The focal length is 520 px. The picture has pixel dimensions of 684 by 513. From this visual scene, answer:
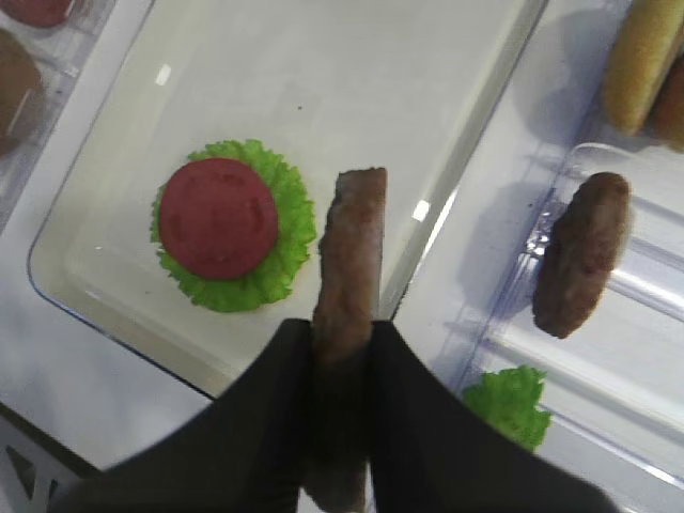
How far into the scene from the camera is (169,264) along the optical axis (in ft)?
1.18

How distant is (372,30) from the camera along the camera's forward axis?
367mm

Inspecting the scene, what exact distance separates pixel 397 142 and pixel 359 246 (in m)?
0.25

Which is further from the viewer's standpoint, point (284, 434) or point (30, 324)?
point (30, 324)

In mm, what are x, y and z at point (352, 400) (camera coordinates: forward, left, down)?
(108, -1, 33)

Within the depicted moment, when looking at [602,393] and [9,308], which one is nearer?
[602,393]

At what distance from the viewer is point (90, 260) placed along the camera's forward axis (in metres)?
0.39

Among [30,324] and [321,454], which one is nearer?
[321,454]

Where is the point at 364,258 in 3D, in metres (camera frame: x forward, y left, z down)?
(0.114, -0.004, 0.004)

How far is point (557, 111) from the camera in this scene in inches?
13.37

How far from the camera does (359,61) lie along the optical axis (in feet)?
1.20

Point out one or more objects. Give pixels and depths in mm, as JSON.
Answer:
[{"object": "meat patties", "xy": [348, 279], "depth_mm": 112}]

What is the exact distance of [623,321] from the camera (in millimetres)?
321

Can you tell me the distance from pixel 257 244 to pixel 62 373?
0.601ft

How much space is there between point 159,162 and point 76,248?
0.09m

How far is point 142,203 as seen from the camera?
1.275ft

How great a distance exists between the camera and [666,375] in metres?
0.31

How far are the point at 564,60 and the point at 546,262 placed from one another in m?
0.14
